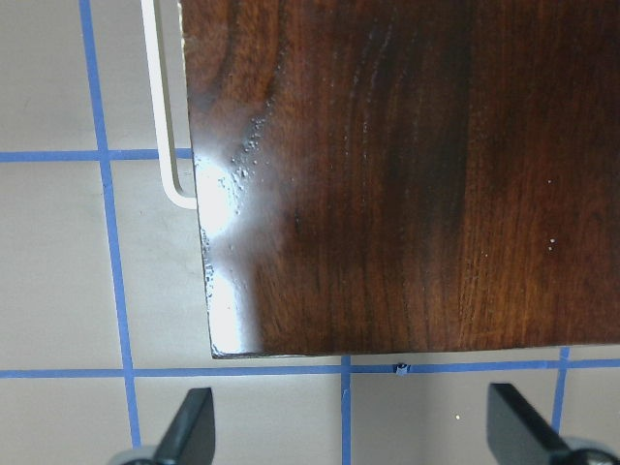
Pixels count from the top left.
The alignment correction needed for the white handle @ (151, 15) in the gripper's frame is 11.0 cm left and 17.6 cm up.
The distance from the camera to the white handle @ (151, 15) is 26.9 cm.
